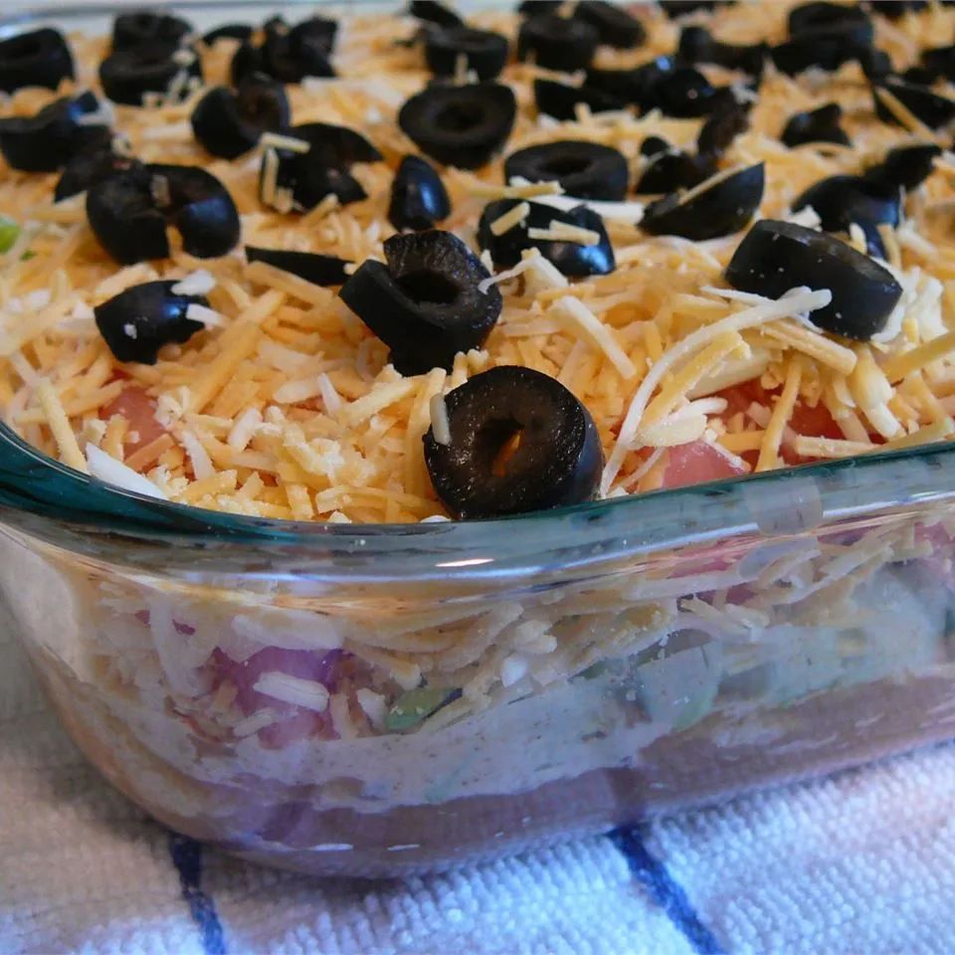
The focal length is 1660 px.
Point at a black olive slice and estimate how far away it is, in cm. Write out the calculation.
Position in the image: (513, 447)
Opposite edges: (426, 455), (599, 437)
Size in pixels = sqrt((599 - 426)^2 + (455 - 437)^2) = 174 px
Actual size: about 1.6 cm
Distance = focal length * actual size / size in pixels = 1660 * 1.6 / 174 = 15.3 cm
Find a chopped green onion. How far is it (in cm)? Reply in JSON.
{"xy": [418, 705], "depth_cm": 14.9}
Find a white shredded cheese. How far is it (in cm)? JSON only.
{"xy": [119, 474], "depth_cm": 15.5}
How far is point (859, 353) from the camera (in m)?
0.170
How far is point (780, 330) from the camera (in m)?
0.166
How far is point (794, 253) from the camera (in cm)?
16.9
